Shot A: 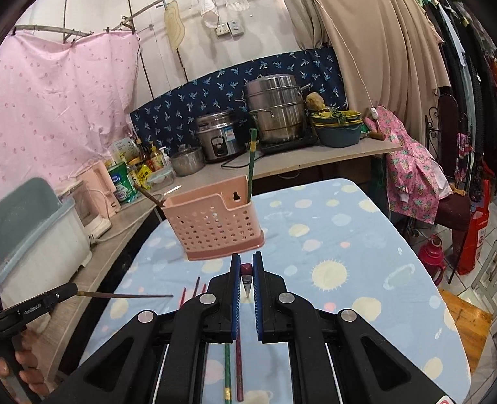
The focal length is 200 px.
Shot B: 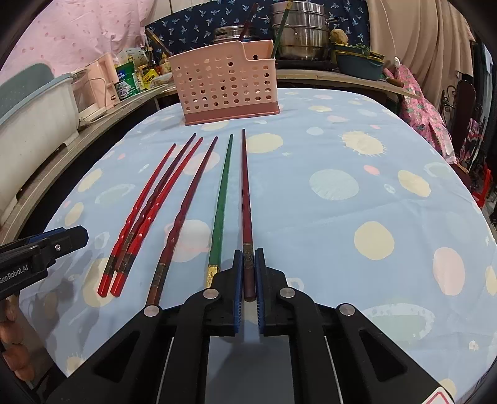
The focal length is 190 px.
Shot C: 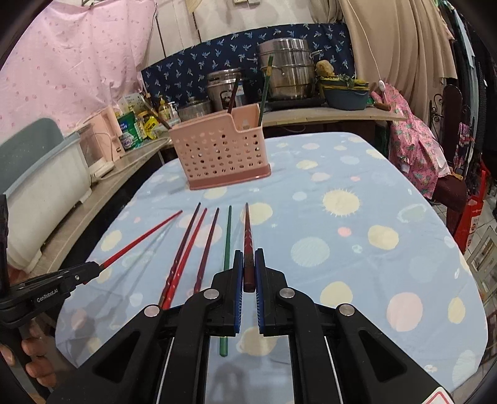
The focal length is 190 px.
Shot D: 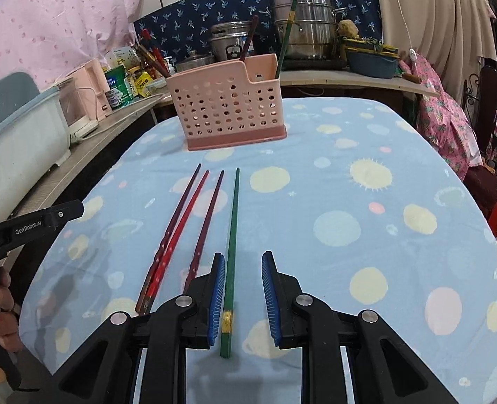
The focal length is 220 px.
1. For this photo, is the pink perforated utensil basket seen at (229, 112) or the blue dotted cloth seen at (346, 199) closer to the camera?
the blue dotted cloth
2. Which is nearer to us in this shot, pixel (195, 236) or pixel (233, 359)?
pixel (233, 359)
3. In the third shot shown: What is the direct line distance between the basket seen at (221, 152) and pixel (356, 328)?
0.361 meters
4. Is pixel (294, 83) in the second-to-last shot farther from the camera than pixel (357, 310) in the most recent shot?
yes
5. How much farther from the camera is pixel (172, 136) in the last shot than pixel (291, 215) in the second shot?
0.312 meters
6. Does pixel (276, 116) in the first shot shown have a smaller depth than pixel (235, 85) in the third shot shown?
no
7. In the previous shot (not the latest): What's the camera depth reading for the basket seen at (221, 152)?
0.364 meters
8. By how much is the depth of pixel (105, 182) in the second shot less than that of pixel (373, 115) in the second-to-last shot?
0.367 meters
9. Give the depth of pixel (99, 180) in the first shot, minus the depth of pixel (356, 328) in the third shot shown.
0.624 meters
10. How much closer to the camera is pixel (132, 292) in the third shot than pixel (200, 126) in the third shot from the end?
0.092 meters
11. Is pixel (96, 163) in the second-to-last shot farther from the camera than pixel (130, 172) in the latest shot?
yes
